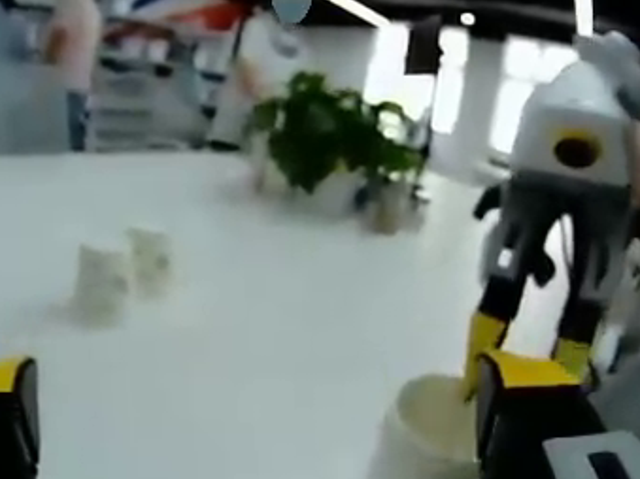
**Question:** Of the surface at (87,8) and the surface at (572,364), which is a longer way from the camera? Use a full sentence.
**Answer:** Of the surface at (87,8) and the surface at (572,364), the one sitting further away is the surface at (87,8).

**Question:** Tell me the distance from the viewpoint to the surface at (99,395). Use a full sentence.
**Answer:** The surface at (99,395) appears at a camera distance of 0.9 ft.

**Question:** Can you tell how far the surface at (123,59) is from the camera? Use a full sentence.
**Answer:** Relative to the camera, the surface at (123,59) sits at a depth of 14.3 ft.

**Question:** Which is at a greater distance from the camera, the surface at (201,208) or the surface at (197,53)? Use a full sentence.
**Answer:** Between the surface at (201,208) and the surface at (197,53), the greater distance from the camera belongs to the surface at (197,53).

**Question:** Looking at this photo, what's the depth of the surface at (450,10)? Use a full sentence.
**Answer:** In camera coordinates, the surface at (450,10) has a depth of 15.0 ft.

